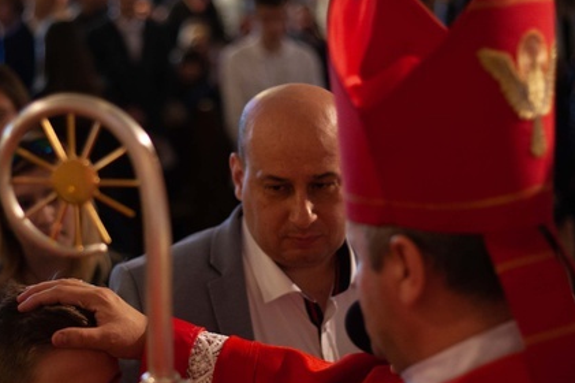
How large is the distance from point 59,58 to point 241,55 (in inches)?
99.0

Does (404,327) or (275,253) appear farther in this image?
(275,253)

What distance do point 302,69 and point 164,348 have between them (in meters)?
6.79

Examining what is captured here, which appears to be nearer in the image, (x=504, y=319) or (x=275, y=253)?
(x=504, y=319)

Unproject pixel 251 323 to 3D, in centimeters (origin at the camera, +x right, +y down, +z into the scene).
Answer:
(-8, 30, 278)

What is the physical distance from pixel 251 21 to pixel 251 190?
7973mm

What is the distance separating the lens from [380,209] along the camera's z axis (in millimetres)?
1691

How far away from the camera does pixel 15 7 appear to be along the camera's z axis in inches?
331

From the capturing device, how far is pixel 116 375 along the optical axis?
2093 mm

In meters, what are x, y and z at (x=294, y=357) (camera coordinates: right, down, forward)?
(0.01, 0.29, 2.19)

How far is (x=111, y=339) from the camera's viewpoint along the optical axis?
6.64 ft

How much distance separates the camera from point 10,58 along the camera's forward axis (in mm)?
7735

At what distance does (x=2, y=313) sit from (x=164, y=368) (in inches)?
32.2

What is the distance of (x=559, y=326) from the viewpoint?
1.63 meters

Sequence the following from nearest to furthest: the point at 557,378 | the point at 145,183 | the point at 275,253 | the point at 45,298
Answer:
the point at 145,183, the point at 557,378, the point at 45,298, the point at 275,253

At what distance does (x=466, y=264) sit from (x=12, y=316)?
2.81 feet

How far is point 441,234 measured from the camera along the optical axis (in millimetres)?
1657

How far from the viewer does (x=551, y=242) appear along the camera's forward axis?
1672 millimetres

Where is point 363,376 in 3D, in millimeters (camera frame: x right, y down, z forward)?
(130, 315, 2110)

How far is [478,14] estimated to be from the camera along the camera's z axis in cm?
165

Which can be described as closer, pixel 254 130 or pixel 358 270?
pixel 358 270

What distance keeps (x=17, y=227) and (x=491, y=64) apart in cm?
65

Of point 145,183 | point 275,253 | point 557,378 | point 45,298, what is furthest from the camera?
point 275,253
